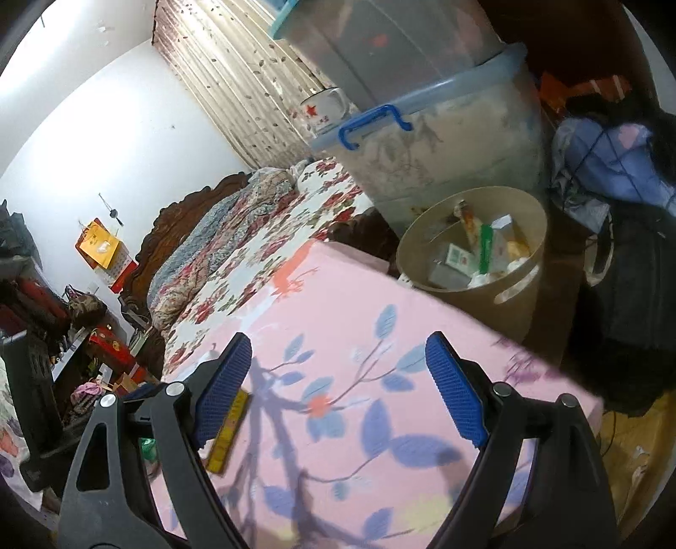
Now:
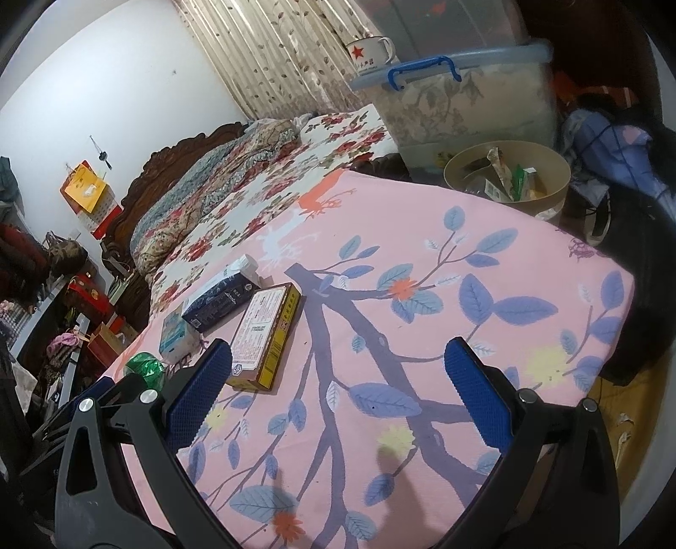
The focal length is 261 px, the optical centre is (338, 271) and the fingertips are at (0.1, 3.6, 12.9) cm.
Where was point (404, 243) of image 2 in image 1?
[335, 349]
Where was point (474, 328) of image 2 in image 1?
[364, 462]
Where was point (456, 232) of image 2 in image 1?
[384, 340]
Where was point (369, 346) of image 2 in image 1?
[284, 456]
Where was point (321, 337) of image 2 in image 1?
[256, 439]
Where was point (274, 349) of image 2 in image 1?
[222, 443]
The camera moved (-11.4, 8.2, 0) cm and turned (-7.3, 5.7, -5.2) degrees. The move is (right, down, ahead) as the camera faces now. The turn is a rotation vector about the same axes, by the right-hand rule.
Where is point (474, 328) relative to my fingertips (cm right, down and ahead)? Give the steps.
In image 1: (364, 462)
Lens distortion: too large to triangulate
Depth ≈ 18.0 cm
Right of the camera ≈ 10.6 cm
Down from the camera ≈ 4.4 cm
From the fingertips = (right, down, depth) - fingertips = (10.6, 4.4, 18.0) - (0.1, 3.6, 12.9) = (10.5, 0.8, 5.1) cm
Between the fingers? no
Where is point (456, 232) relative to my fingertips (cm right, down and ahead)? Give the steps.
In image 1: (384, 340)
Lens distortion: too large to triangulate
Depth ≈ 26.0 cm
Right of the camera ≈ 12.9 cm
Down from the camera ≈ -4.3 cm
From the fingertips = (right, down, depth) - fingertips = (12.9, -4.3, 26.0) - (0.1, 3.6, 12.9) = (12.8, -7.9, 13.1) cm
Between the fingers? no
